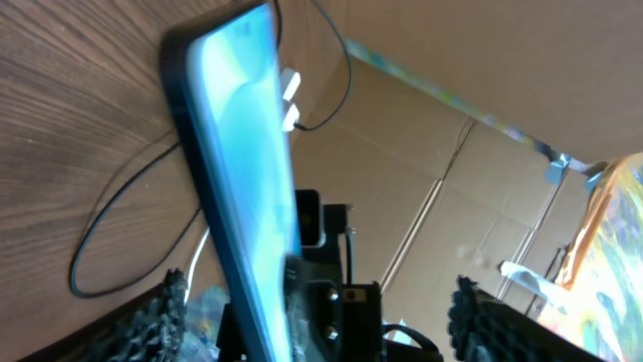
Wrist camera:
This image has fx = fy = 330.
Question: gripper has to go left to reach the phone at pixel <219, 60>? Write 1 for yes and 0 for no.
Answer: 1

